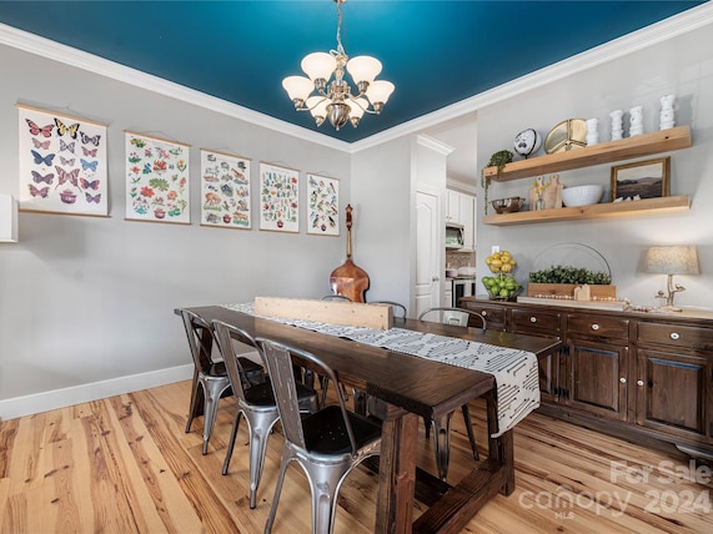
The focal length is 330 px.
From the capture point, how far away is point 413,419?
3.54 ft

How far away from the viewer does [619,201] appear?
2.42 meters

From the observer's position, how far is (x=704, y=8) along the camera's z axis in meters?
2.19

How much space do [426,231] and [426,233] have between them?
0.03 metres

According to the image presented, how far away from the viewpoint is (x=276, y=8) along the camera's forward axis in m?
2.06

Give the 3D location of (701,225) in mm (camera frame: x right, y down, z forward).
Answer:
(2226, -272, 2243)

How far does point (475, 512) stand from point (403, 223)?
299cm

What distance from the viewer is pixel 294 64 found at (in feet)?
8.85

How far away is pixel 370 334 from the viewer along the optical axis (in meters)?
1.72

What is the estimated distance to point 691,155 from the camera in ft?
7.50

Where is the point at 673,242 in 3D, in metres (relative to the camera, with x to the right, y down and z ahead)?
(2.14, -0.17, 2.33)

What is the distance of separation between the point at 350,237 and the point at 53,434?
135 inches

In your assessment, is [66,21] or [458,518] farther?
[66,21]

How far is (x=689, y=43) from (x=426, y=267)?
2.85 m

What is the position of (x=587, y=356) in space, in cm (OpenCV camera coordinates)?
(155, 60, 229)

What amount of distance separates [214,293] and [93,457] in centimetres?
166

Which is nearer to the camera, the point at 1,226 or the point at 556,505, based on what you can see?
the point at 556,505

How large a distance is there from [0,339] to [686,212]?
4815mm

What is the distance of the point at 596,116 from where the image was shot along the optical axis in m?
2.64

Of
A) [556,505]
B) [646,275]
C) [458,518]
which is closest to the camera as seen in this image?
[458,518]

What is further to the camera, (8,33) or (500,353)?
(8,33)

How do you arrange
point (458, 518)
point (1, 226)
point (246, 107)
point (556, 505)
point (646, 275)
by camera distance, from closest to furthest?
point (458, 518), point (556, 505), point (1, 226), point (646, 275), point (246, 107)

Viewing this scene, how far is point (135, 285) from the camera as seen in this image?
110 inches
